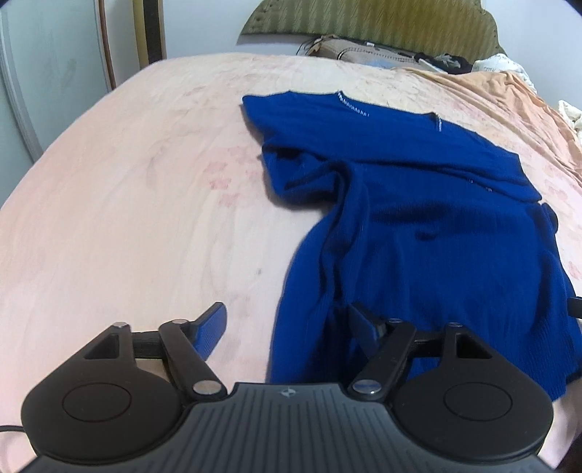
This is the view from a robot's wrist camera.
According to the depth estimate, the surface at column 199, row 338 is 10.5 cm from the camera.
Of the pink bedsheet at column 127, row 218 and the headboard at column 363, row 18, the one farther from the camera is the headboard.
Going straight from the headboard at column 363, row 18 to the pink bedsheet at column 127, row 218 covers 155.8 cm.
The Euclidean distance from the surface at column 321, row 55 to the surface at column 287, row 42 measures 23.9 cm.
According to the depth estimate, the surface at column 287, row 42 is 114.9 cm from the camera.
